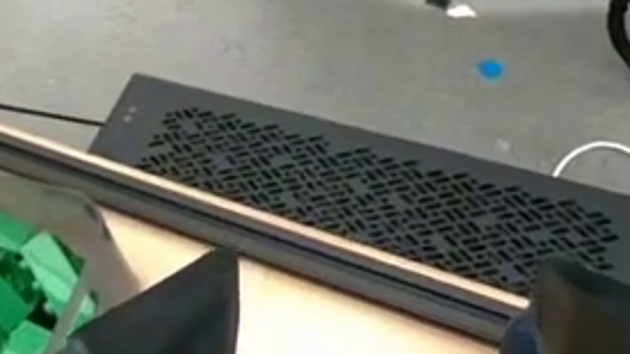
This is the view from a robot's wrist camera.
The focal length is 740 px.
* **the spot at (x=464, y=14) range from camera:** 1.6 m
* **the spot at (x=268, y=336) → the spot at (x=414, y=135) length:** 1.1 m
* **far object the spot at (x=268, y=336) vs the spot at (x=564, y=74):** The spot at (x=564, y=74)
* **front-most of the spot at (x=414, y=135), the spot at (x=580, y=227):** The spot at (x=580, y=227)
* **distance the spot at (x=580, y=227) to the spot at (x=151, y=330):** 0.7 m
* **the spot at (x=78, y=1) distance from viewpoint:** 1.7 m
